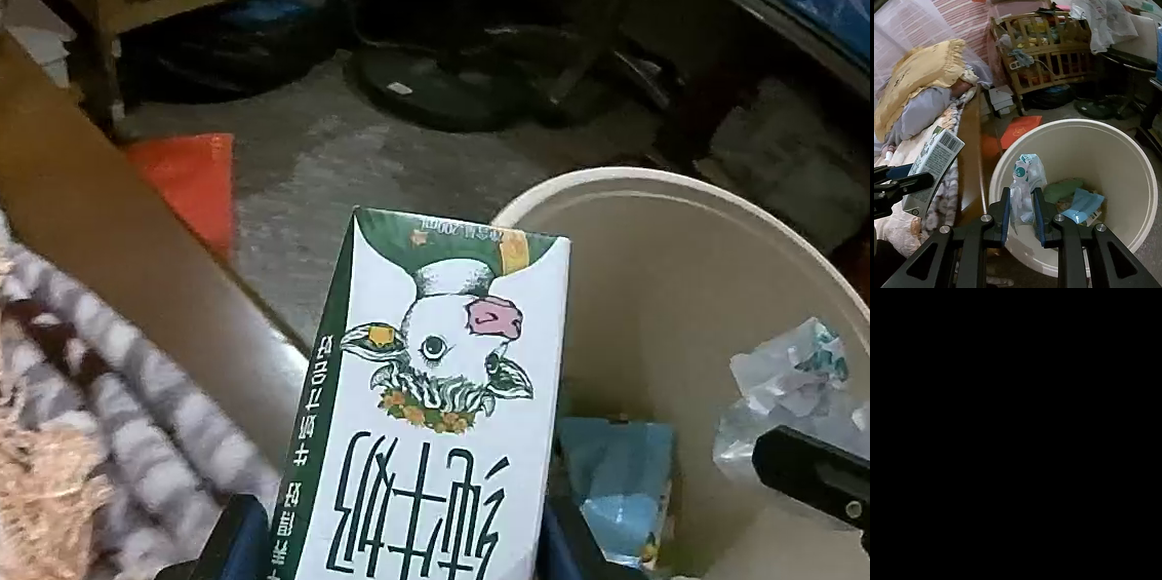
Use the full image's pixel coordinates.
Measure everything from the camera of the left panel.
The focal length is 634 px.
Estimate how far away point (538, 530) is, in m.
0.11
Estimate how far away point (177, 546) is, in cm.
17.2
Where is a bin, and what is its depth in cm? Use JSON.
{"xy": [677, 194], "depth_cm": 33.0}
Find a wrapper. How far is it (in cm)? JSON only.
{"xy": [790, 389], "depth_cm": 16.6}
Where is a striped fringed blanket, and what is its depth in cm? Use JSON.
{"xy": [164, 431], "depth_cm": 19.1}
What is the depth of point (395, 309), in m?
0.12
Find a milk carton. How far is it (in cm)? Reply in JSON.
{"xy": [410, 512], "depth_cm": 10.7}
